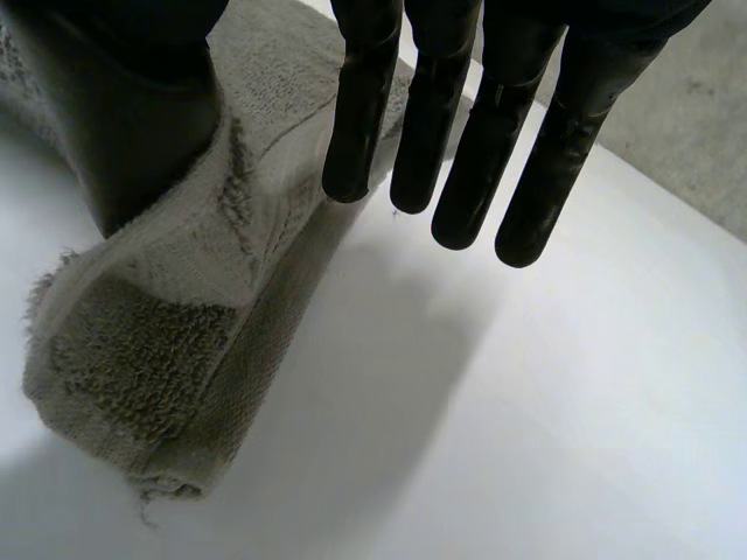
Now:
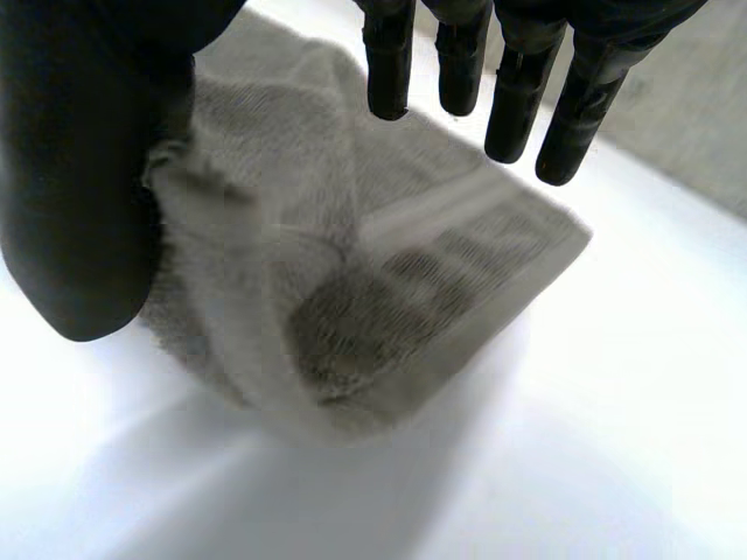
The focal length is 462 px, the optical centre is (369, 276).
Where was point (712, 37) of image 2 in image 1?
out of view
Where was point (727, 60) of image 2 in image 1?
out of view
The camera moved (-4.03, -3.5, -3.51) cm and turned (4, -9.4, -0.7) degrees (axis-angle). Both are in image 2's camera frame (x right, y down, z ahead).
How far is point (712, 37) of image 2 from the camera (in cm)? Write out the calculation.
Same point in image 1: out of view, so can't triangulate
Depth by eye ≈ 53.6 cm
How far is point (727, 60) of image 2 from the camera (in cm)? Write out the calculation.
Same point in image 1: out of view, so can't triangulate
Depth by eye ≈ 53.5 cm
